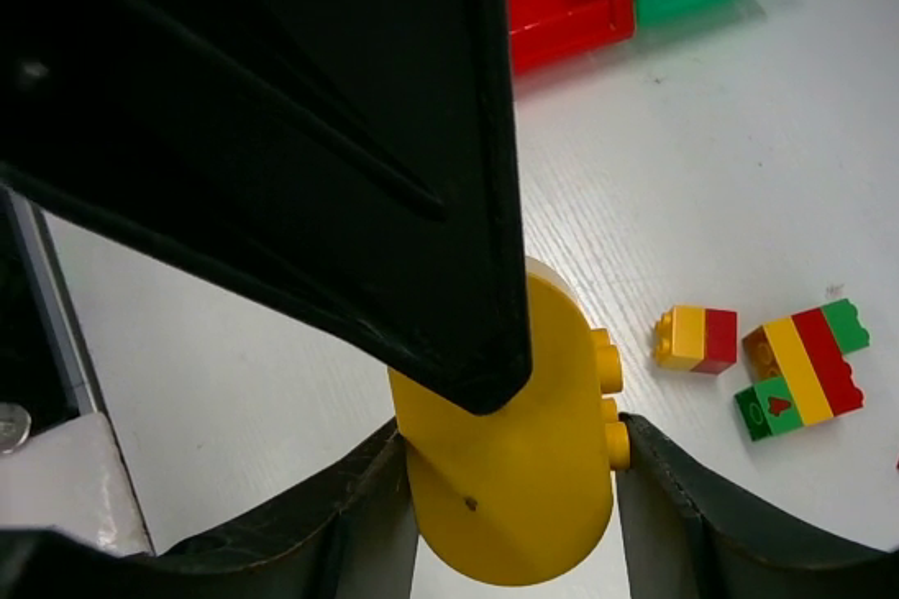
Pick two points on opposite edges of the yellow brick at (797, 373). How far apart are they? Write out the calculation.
True size ≈ 6.2 cm
Opposite edges: (775, 322), (819, 422)
Apparent size = sqrt((819 - 775)^2 + (422 - 322)^2) = 109 px
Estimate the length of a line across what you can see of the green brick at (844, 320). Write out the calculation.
True size ≈ 3.0 cm
Opposite edges: (835, 300), (857, 348)
Apparent size = sqrt((857 - 835)^2 + (348 - 300)^2) = 53 px
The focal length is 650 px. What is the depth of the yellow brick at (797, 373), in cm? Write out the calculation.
Distance = focal length * true size / apparent size = 650 * 6.2 / 109 = 37.0 cm
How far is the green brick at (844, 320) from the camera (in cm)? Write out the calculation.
Distance = focal length * true size / apparent size = 650 * 3.0 / 53 = 36.8 cm
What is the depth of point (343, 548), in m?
0.08
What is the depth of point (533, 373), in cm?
11.4
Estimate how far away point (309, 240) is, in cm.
8.3
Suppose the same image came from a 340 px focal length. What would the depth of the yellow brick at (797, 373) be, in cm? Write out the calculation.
Distance = focal length * true size / apparent size = 340 * 6.2 / 109 = 19.3 cm
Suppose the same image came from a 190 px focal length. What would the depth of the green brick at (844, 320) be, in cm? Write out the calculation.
Distance = focal length * true size / apparent size = 190 * 3.0 / 53 = 10.8 cm
